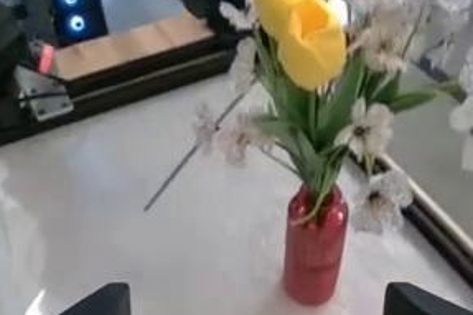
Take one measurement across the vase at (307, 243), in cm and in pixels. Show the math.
True size ≈ 5.0 cm
Edges: (286, 242), (343, 247)
Size in the image = √((343 - 286)² + (247 - 242)²) = 57 px
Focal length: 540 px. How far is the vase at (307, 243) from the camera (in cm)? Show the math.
Distance from the camera = focal length × true size / size in the image = 540 × 5.0 / 57 = 47.4 cm
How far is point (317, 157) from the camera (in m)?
0.362
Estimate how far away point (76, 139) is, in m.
0.708
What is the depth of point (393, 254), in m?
0.556
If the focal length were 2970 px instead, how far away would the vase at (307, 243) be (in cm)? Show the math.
Distance from the camera = focal length × true size / size in the image = 2970 × 5.0 / 57 = 260.5 cm
